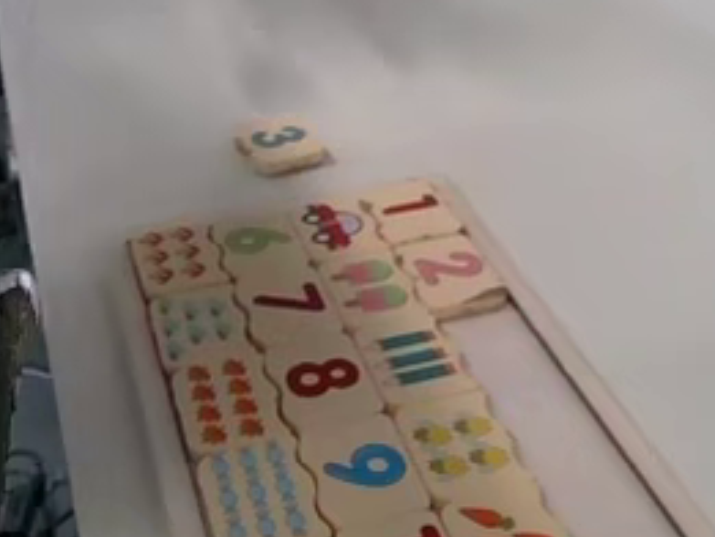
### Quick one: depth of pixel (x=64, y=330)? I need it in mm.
334 millimeters

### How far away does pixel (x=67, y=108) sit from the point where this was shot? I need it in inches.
17.7 inches

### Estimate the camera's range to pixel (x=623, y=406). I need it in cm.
30.5 centimeters

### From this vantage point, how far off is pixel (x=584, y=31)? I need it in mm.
505 millimeters

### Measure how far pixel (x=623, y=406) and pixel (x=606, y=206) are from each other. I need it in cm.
10.3 centimeters

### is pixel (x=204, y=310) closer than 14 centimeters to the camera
no

